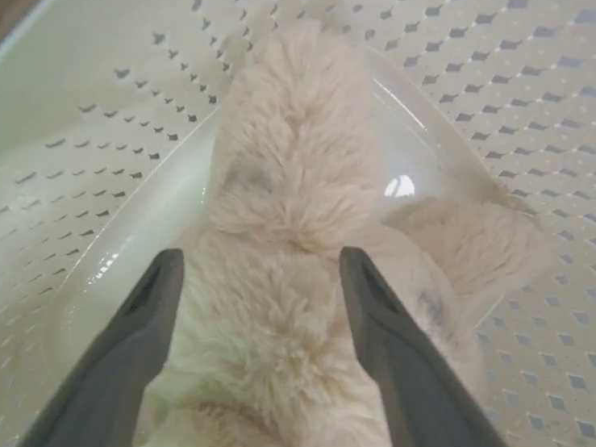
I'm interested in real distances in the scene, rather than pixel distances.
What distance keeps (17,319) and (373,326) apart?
0.523ft

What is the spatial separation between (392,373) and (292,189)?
0.070m

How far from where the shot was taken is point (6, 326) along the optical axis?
0.156 metres

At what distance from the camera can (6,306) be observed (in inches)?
5.81

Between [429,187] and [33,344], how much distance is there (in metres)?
0.210

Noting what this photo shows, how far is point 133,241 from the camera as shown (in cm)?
19.9

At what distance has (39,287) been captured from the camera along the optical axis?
16.3cm

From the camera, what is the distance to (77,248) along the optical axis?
6.68 inches

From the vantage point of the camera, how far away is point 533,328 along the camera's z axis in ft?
0.648

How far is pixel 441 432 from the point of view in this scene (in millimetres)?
62

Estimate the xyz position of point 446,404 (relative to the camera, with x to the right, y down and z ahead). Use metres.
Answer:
(0.024, 0.030, 0.065)

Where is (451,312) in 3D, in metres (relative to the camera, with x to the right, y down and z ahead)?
(0.054, 0.032, 0.144)

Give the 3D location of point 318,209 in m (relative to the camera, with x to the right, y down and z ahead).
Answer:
(0.006, -0.004, 0.130)

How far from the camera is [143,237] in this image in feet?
0.652

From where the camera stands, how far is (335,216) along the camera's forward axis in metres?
0.132
